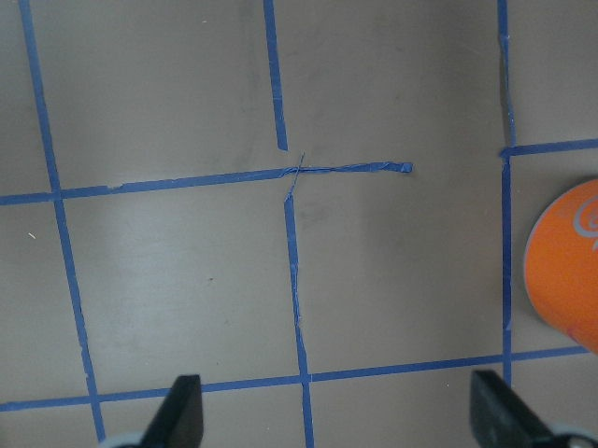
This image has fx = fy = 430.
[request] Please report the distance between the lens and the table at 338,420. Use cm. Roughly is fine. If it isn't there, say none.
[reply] 51 cm
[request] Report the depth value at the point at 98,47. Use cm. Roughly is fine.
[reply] 44 cm
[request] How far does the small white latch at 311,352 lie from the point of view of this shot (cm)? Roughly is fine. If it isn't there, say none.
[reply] none
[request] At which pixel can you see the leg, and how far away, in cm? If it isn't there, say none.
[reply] none
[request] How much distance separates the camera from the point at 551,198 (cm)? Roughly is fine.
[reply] 48 cm
